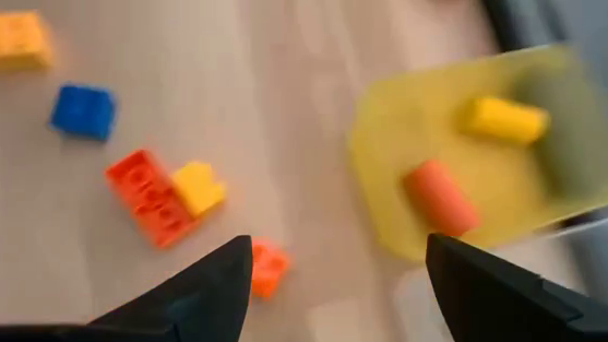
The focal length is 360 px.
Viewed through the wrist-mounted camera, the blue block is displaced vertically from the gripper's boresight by 2.5 centimeters up.
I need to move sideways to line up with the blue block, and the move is 16.0 centimeters left.
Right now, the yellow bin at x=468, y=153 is 25.3 centimeters from the gripper tips.
